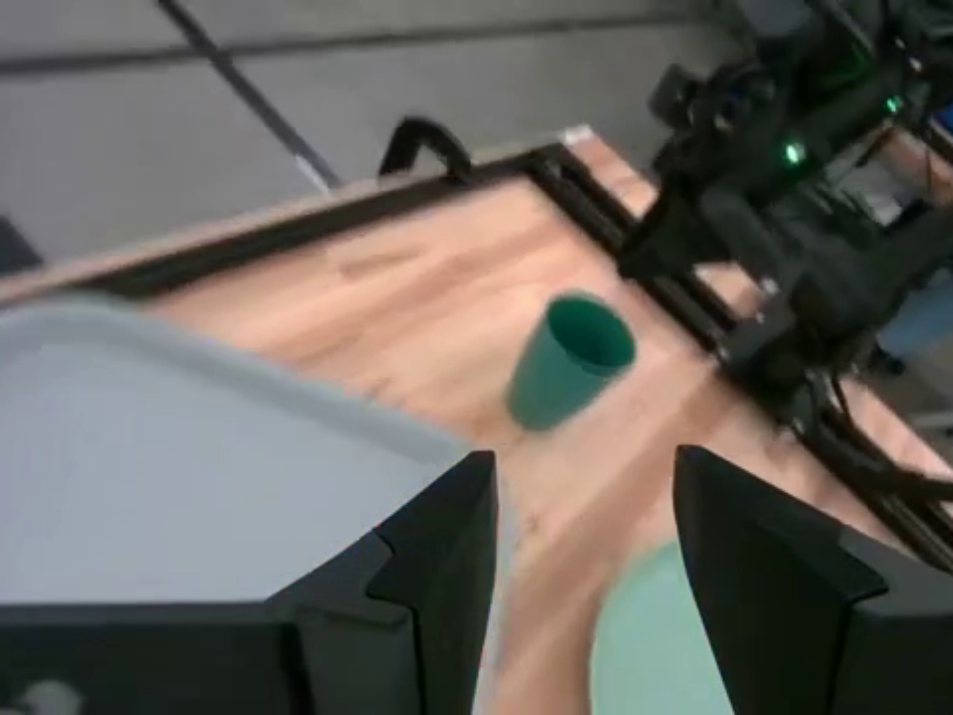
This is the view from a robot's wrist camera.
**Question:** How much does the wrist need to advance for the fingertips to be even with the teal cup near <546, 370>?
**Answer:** about 349 mm

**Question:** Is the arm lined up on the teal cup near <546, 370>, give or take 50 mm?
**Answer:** no

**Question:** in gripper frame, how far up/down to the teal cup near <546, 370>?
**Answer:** down: 111 mm

